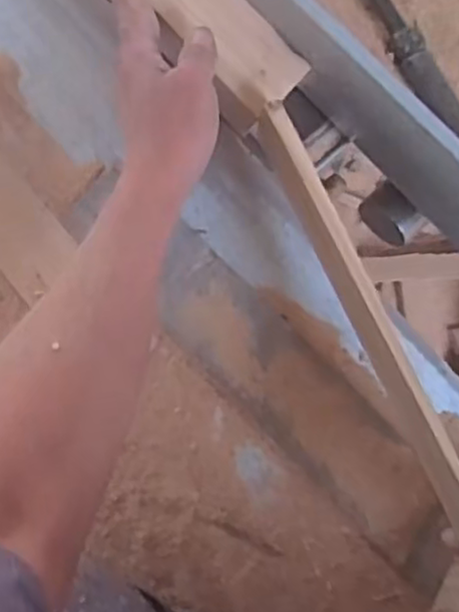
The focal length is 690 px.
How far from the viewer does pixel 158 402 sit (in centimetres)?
52.5

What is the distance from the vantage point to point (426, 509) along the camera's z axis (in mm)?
559

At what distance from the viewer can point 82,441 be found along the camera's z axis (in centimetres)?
35.3

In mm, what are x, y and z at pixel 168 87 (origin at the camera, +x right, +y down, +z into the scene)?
(-38, -139, 420)

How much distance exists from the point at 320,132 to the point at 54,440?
13.35 inches

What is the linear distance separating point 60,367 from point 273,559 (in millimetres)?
263

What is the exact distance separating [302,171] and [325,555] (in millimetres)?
275

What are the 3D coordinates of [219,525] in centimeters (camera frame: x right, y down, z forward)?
(-1.1, 15.1, 53.7)

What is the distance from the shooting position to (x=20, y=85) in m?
0.51

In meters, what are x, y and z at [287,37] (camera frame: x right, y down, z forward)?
(0.043, -0.200, 0.494)

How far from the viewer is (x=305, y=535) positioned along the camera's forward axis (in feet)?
1.79

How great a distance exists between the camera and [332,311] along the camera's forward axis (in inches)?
21.96

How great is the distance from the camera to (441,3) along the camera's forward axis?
512 millimetres

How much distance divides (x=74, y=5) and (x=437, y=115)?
0.29m

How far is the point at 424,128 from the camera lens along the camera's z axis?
1.532 feet

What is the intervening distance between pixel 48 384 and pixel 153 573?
0.23m

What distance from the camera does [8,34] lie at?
0.51 metres
